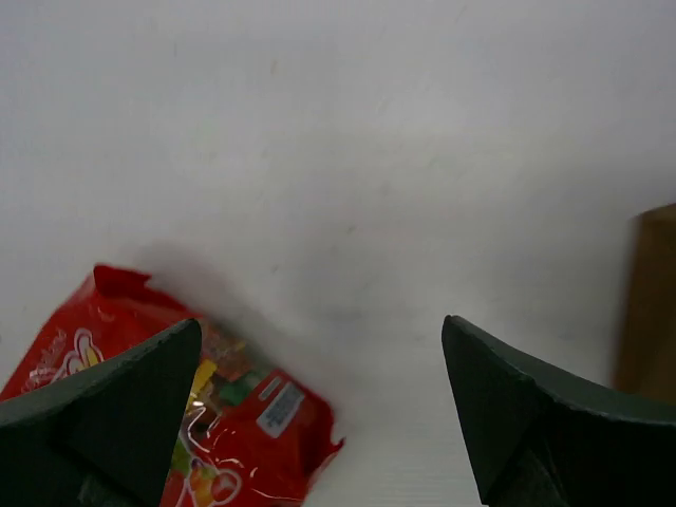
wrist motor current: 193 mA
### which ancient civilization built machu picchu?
machu picchu was built by the inca.

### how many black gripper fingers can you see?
there are two black gripper fingers.

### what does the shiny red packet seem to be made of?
thin plastic film

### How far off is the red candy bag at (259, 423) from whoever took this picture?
211 mm or so.

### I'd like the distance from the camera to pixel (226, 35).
Roughly 252 mm.

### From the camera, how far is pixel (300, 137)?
It's about 255 mm away.

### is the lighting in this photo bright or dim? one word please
dim

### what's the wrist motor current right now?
the wrist motor current is 193 mA.

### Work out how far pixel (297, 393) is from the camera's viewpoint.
Maybe 244 mm.

